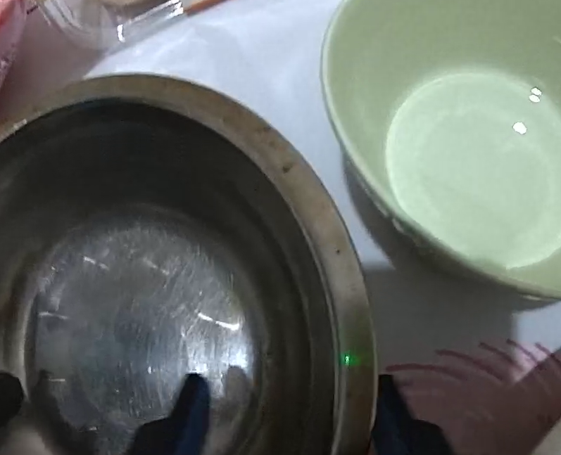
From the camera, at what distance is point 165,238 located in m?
0.16

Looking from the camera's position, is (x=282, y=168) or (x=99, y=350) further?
(x=99, y=350)

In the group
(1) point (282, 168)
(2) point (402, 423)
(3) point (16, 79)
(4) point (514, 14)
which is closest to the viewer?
(2) point (402, 423)

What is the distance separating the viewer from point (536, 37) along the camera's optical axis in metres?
0.13

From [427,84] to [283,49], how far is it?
0.222 feet

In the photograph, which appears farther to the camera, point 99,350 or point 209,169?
point 99,350

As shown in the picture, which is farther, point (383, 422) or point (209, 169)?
point (209, 169)

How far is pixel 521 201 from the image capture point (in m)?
0.15

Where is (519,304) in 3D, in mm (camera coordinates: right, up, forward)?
(90, -27, 144)

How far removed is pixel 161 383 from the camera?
0.479 feet

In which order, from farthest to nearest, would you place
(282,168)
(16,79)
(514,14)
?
(16,79)
(514,14)
(282,168)

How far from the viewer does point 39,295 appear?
0.17m

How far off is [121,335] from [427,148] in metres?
0.14

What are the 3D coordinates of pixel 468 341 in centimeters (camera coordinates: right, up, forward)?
(6.9, -4.0, 14.4)

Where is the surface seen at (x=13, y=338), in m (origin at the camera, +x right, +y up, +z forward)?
(-0.120, -0.046, 0.162)

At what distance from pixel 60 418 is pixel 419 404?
0.15m

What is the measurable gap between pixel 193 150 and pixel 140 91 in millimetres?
26

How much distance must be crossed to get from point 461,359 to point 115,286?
0.442 ft

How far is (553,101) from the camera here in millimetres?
147

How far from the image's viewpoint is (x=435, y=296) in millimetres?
151

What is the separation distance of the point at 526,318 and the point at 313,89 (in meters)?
0.13

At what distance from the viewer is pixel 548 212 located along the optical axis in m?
0.15

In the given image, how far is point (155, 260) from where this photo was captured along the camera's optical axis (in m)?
0.16
